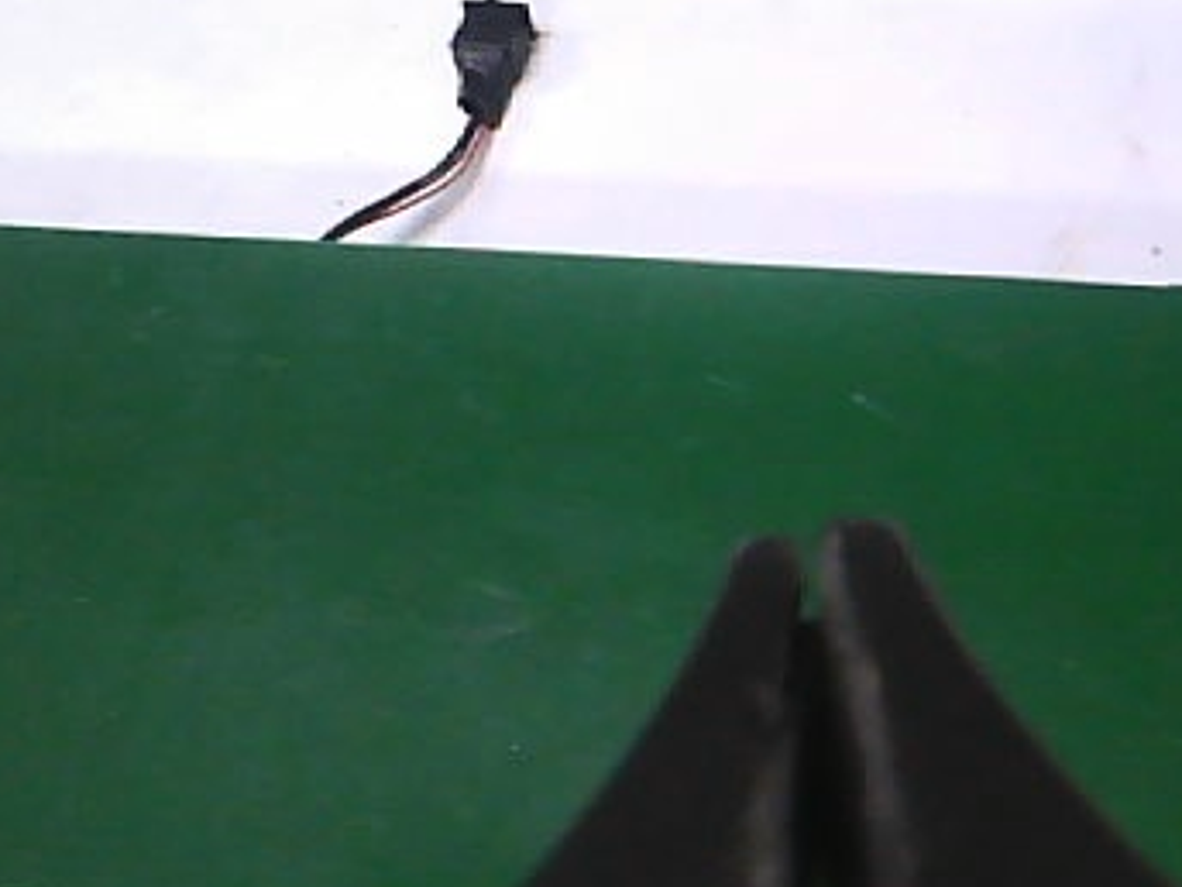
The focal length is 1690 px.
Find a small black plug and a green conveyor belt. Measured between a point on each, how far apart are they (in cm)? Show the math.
Small black plug: pixel (493, 39), depth ≈ 50.6 cm
Green conveyor belt: pixel (235, 586), depth ≈ 34.4 cm
Difference in the image plane ≈ 12.9 cm
Depth difference = 50.6 - 34.4 = 16.2 cm
Total distance = √(difference in the image plane² + depth difference²) = √(12.9² + 16.2²) = 20.7 cm
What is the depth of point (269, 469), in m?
0.36
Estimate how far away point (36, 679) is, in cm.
33.7
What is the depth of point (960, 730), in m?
0.09
